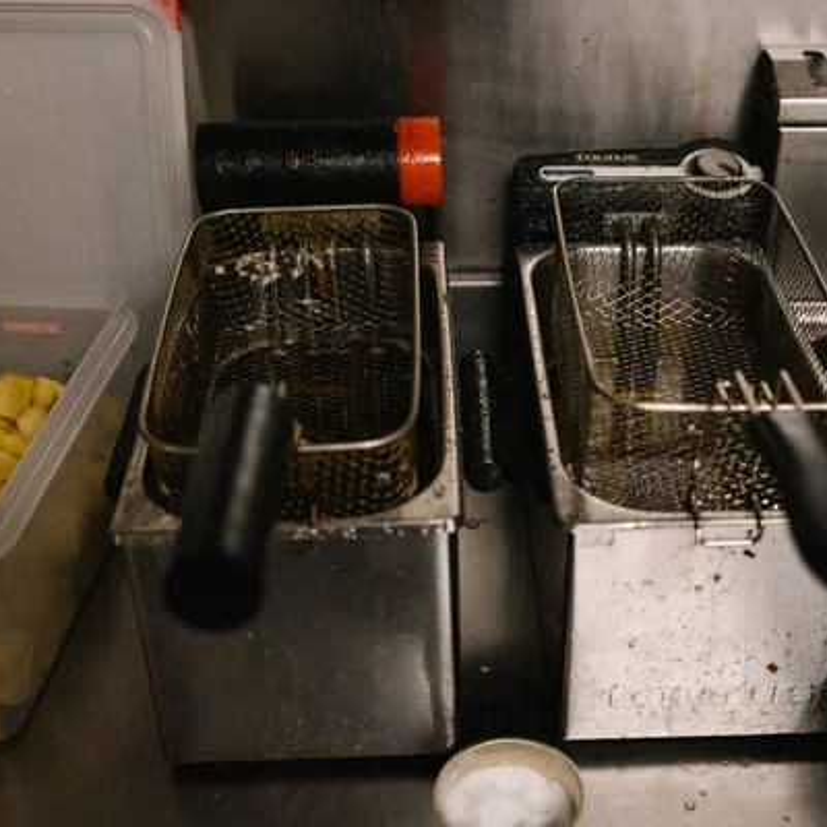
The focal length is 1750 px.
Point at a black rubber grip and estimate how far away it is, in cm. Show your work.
Location: (230, 509)
Edges: (203, 627), (259, 385)
Span in pixels = sqrt((259 - 203)^2 + (627 - 385)^2) = 248 px
True span ≈ 12.0 cm
Depth = focal length * true span / span in pixels = 1750 * 12.0 / 248 = 84.7 cm
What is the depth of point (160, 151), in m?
1.251
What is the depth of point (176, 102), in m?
1.234
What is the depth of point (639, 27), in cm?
125.1
